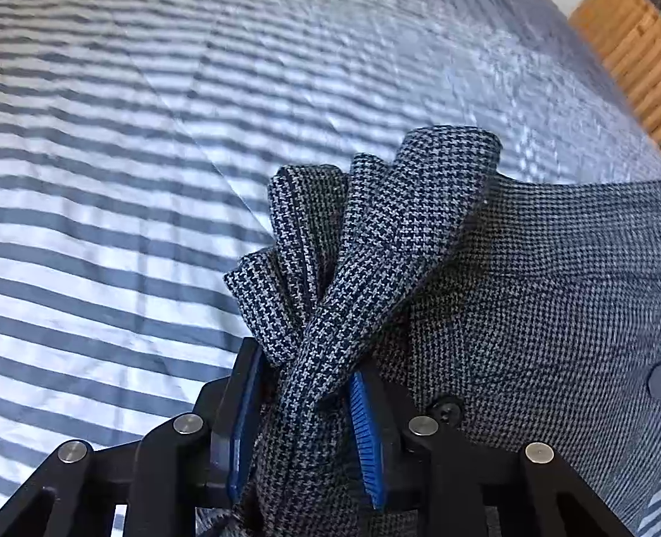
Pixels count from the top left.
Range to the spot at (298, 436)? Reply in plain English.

Looks like 0.107 m.

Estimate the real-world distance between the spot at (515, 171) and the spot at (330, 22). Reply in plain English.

Approximately 0.277 m.

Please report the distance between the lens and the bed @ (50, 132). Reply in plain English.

0.229 m.

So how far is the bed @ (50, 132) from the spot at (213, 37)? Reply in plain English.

Approximately 0.191 m.

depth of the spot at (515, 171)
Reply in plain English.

It's roughly 0.381 m from the lens.

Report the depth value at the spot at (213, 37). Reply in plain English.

The camera is 0.330 m from the spot at (213, 37).

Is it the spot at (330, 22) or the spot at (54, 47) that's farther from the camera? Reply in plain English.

The spot at (330, 22) sits farther back.

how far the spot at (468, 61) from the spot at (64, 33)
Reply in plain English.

Approximately 0.505 m.

